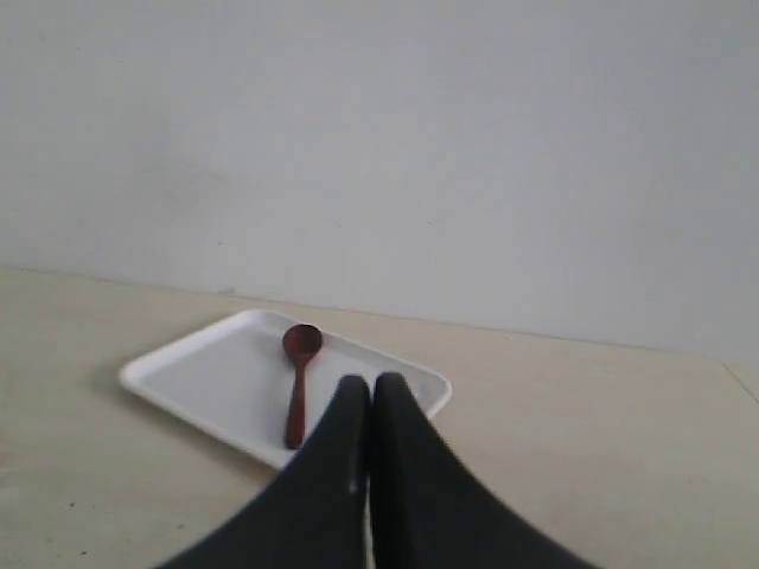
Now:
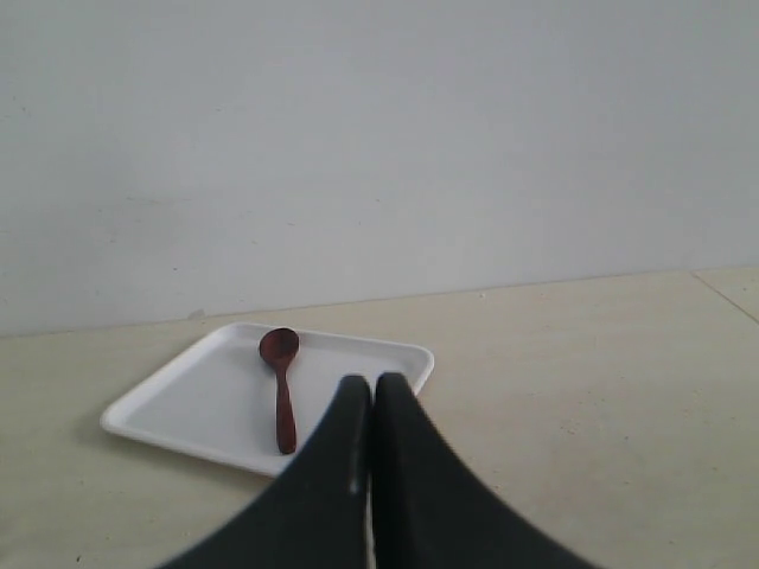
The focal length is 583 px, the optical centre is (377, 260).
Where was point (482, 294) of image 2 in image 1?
[509, 336]
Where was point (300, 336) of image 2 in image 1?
[324, 336]
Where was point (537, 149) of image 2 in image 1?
[597, 206]
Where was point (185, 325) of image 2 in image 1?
[213, 300]
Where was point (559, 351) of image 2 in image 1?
[578, 410]
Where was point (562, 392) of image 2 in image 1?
[576, 453]
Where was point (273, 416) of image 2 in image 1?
[285, 409]
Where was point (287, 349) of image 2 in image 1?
[310, 346]
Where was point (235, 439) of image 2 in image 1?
[245, 423]
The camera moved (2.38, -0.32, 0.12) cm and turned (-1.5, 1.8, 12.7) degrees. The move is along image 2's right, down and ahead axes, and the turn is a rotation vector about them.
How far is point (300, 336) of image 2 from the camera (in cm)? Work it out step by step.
Match in image 1: (324, 336)
Lens distortion: small
With the camera's turn undone = (324, 336) rotated by (1.5, -1.8, -12.7) degrees = (322, 333)
Disparity in x = 322 - 300 = 22 px
Pixels from centre = 322 - 377 = -55 px
Depth = (focal length * move right - pixels from centre * move ahead) / disparity = (583 * 2.38 - (-55) * 0.12) / 22 = (1387.54 - (-6.6)) / 22 = 1394.14 / 22 = 63.4 cm
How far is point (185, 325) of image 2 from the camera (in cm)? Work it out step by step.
Match in image 1: (213, 300)
Lens distortion: small
With the camera's turn undone = (213, 300) rotated by (1.5, -1.8, -12.7) degrees = (205, 322)
Disparity in x = 205 - 185 = 20 px
Pixels from centre = 205 - 377 = -172 px
Depth = (focal length * move right - pixels from centre * move ahead) / disparity = (583 * 2.38 - (-172) * 0.12) / 20 = (1387.54 - (-20.64)) / 20 = 1408.18 / 20 = 70.4 cm
